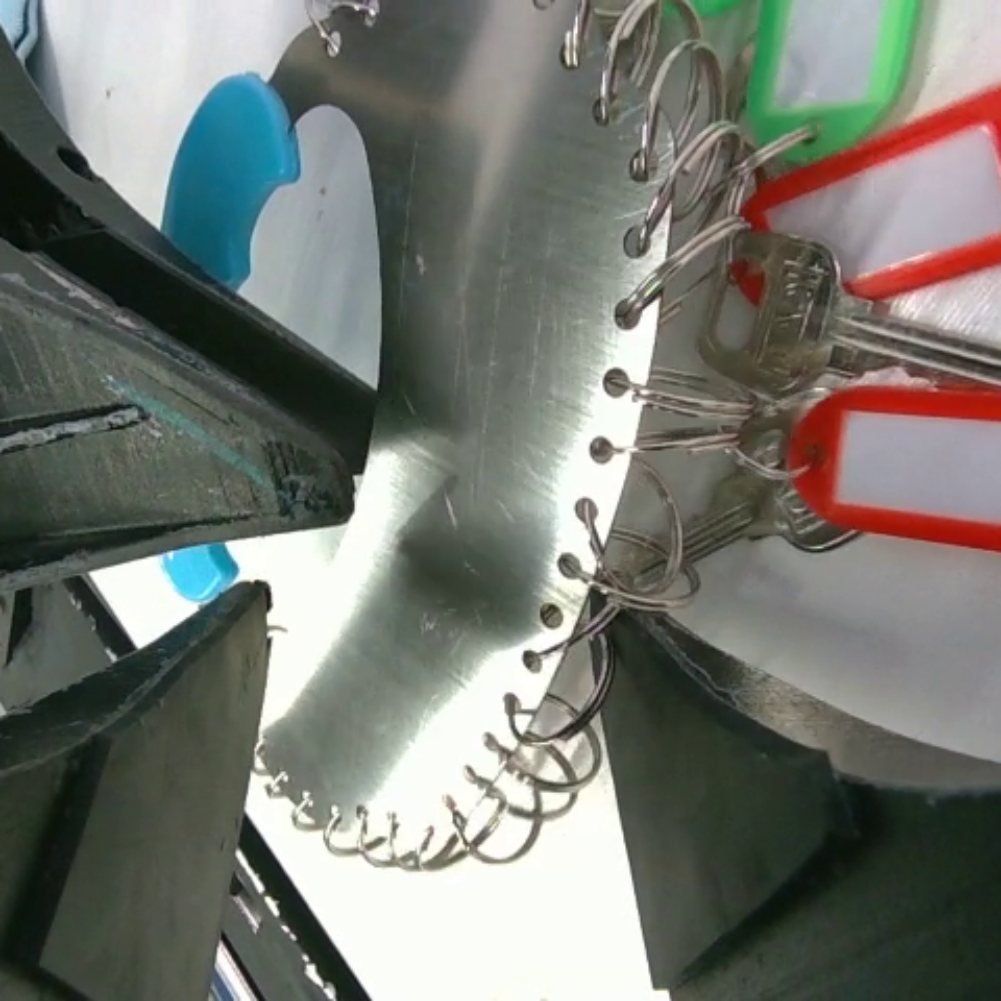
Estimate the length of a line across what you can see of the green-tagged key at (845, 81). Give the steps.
Physical span: about 2.2 cm
Endpoints: (751, 81), (904, 81)
Span in the image = 904 - 751 = 153 px
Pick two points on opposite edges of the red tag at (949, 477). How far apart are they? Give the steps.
Physical span: about 2.1 cm
Endpoints: (946, 542), (953, 393)
Span in the image = sqrt((953 - 946)^2 + (542 - 393)^2) = 149 px
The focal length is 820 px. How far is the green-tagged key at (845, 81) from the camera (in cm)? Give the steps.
Distance from the camera = focal length * physical span / span in the image = 820 * 2.2 / 153 = 11.8 cm
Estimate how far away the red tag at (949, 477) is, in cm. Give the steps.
Distance from the camera = focal length * physical span / span in the image = 820 * 2.1 / 149 = 11.6 cm
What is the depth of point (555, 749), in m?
0.17
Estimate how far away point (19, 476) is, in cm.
13.4
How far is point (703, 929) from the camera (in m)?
0.09
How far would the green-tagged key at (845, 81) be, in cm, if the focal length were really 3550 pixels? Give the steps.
Distance from the camera = focal length * physical span / span in the image = 3550 * 2.2 / 153 = 51.0 cm
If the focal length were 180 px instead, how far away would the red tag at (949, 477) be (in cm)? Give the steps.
Distance from the camera = focal length * physical span / span in the image = 180 * 2.1 / 149 = 2.5 cm
